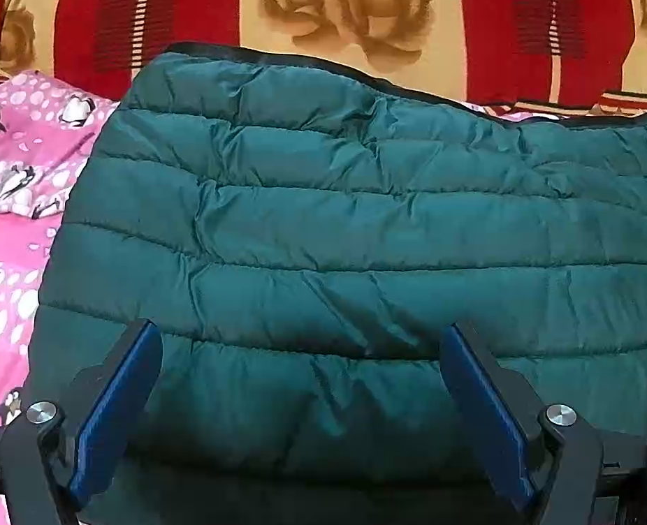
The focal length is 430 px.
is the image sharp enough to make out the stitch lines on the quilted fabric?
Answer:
Yes, the stitch lines are clearly visible, though the image is a bit soft.
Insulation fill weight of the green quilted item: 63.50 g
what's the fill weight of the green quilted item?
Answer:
The fill weight is 63.50 g.
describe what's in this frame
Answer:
A dark green quilted puffer item lies on patterned bedding in pink and red-and-tan, with two blue-padded gripper fingers reaching in from the bottom.
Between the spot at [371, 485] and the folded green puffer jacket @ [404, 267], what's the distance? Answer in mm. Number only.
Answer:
82
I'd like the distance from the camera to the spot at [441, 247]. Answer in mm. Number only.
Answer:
169
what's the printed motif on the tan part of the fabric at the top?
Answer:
brown roses
